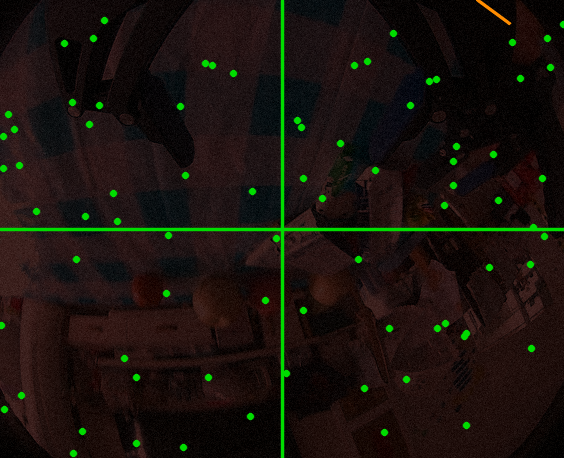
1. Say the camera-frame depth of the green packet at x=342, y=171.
8.2 inches, roughly.
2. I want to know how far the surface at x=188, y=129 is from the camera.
6.1 inches.
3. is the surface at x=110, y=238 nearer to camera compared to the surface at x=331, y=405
yes
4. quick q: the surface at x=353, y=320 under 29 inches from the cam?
no
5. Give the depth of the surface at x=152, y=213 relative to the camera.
Roughly 8.1 inches from the viewpoint.
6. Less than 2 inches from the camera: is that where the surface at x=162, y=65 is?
no
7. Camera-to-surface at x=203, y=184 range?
Somewhere near 7.9 inches.
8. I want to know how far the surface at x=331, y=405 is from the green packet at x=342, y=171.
Around 64.4 inches, point to point.
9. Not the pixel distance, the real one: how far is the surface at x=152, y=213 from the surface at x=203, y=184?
Roughly 2.7 inches in a straight line.
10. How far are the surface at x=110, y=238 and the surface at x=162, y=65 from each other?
Close to 8.1 inches.
